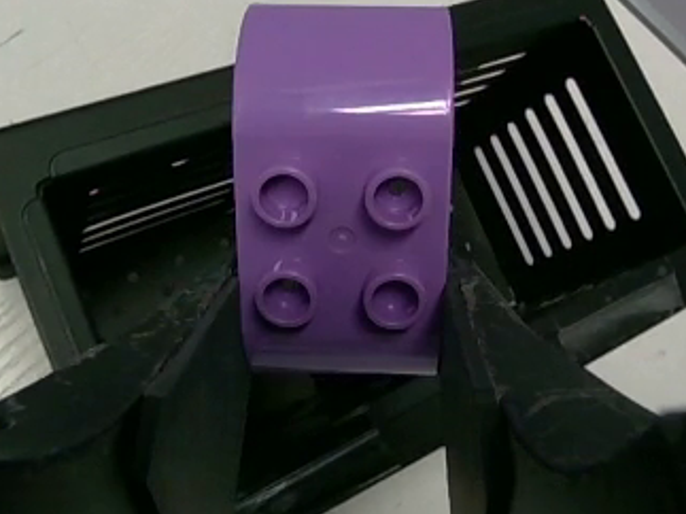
Not the length, the width: how wide is the purple lego (inches)? Digits only.
=> 1.2
Next: overall length of the purple lego. Answer in inches. Digits only.
=> 2.2
Need depth of the purple lego from the camera. Answer in inches. Digits only.
=> 4.7
